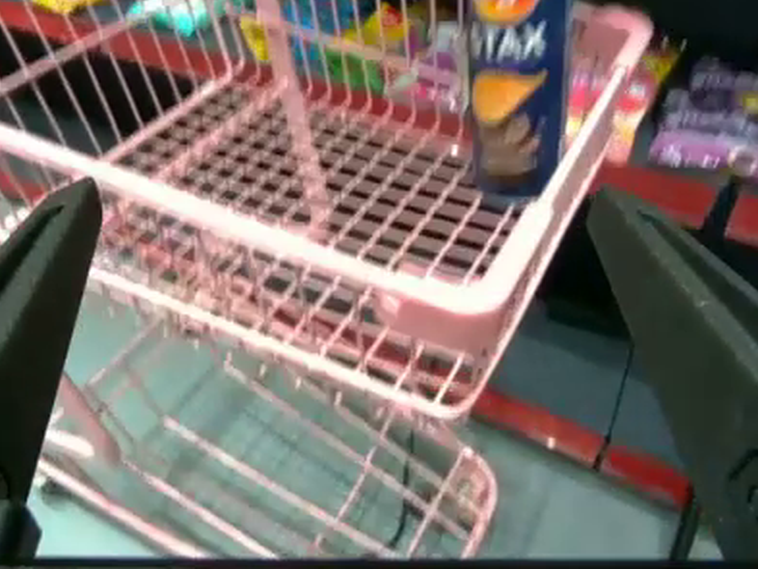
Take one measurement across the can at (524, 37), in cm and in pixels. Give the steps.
Real size ≈ 6.0 cm
Edges: (467, 37), (568, 37)
Size in the image = 568 - 467 = 101 px
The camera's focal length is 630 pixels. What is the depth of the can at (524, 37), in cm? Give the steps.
Distance = focal length · real size / size in the image = 630 · 6.0 / 101 = 37.4 cm
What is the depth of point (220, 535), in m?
0.88
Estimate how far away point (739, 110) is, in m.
0.69
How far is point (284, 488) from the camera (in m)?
0.92
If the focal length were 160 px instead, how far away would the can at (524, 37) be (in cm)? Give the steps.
Distance = focal length · real size / size in the image = 160 · 6.0 / 101 = 9.5 cm
